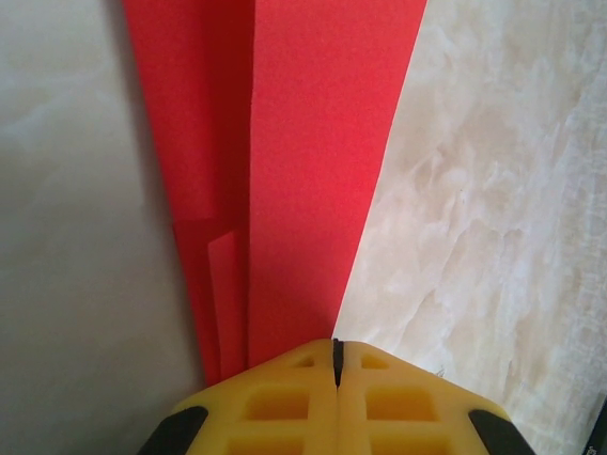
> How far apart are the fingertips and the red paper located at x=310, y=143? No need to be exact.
5 centimetres
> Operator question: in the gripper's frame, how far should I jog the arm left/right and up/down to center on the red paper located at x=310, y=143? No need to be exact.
left by 1 centimetre and up by 5 centimetres
